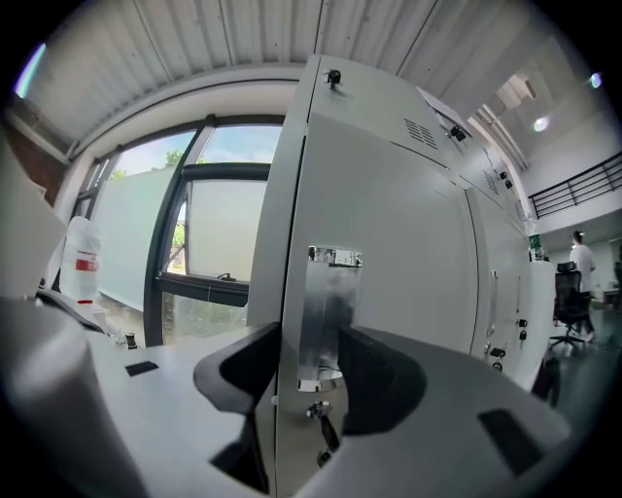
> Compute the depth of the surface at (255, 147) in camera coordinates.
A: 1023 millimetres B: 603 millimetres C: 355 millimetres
A
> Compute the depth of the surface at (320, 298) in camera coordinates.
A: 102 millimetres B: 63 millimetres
A
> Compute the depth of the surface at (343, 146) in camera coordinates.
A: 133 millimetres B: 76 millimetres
A
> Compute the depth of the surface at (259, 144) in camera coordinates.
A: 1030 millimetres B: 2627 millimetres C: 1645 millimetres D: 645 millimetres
A
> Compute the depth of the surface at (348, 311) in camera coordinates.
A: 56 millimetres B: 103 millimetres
B
